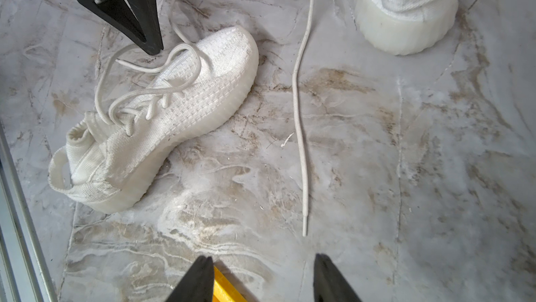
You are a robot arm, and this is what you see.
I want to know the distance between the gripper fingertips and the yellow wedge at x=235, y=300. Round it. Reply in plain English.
The gap from the gripper tips to the yellow wedge at x=235, y=300 is around 13 cm.
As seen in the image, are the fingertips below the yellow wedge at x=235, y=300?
No.
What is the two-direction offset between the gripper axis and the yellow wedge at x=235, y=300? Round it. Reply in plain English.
The in-plane displacement from the gripper axis to the yellow wedge at x=235, y=300 amounts to 3 cm to the left and 12 cm down.
